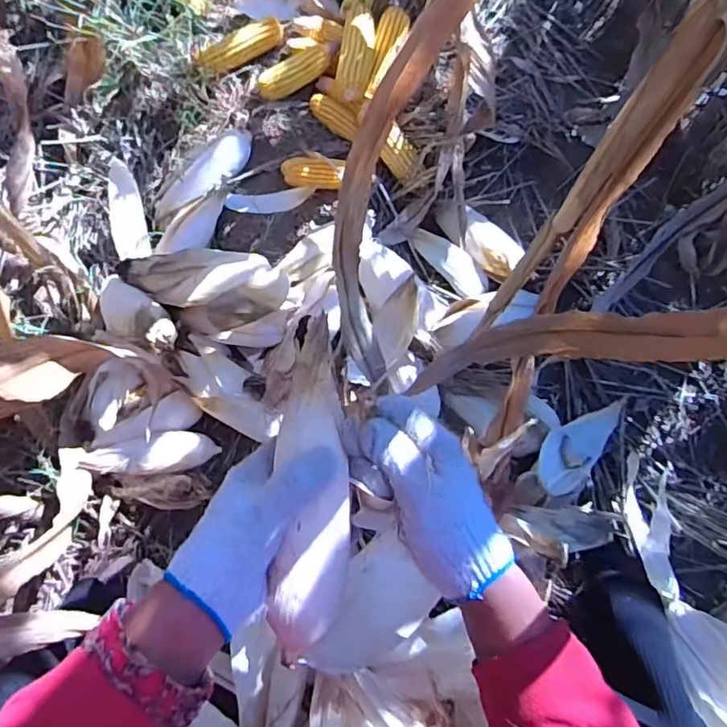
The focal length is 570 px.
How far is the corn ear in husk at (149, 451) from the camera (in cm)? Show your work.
Edges: (80, 465), (217, 445)
Physical size ≈ 19.2 cm
Size in pixels = sqrt((217 - 80)^2 + (465 - 445)^2) = 138 px
Distance from the camera = focal length * physical size / size in pixels = 570 * 19.2 / 138 = 79.3 cm
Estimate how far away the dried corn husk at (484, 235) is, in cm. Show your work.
Edges: (439, 202), (514, 269)
Physical size ≈ 16.6 cm
Size in pixels = sqrt((514 - 439)^2 + (269 - 202)^2) = 101 px
Distance from the camera = focal length * physical size / size in pixels = 570 * 16.6 / 101 = 93.7 cm
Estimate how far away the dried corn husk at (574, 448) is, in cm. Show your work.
Edges: (615, 402), (563, 497)
Physical size ≈ 16.1 cm
Size in pixels = sqrt((615 - 563)^2 + (497 - 402)^2) = 108 px
Distance from the camera = focal length * physical size / size in pixels = 570 * 16.1 / 108 = 85.0 cm
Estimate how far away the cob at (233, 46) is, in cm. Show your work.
Edges: (200, 67), (281, 23)
Physical size ≈ 16.3 cm
Size in pixels = sqrt((281 - 200)^2 + (67 - 23)^2) = 92 px
Distance from the camera = focal length * physical size / size in pixels = 570 * 16.3 / 92 = 101.0 cm
